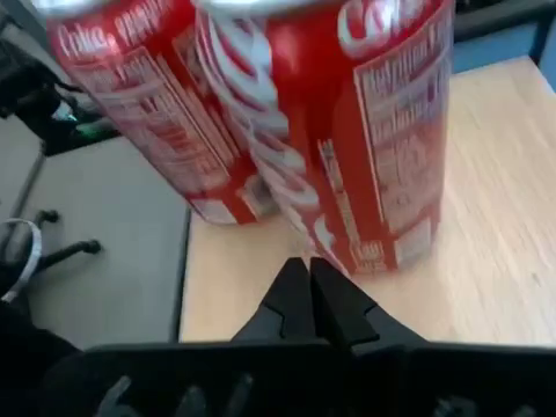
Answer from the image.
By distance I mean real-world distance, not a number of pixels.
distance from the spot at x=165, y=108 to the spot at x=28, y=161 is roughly 105.3 inches
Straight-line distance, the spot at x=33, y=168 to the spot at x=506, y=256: 103.9 inches.
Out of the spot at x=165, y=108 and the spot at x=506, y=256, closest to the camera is the spot at x=165, y=108.
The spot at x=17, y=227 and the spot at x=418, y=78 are 88.3 inches apart.
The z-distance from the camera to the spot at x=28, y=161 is 90.9 inches.
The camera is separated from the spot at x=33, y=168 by 88.5 inches.
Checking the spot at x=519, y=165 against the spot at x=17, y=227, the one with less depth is the spot at x=519, y=165.
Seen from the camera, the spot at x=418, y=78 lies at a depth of 3.3 inches.
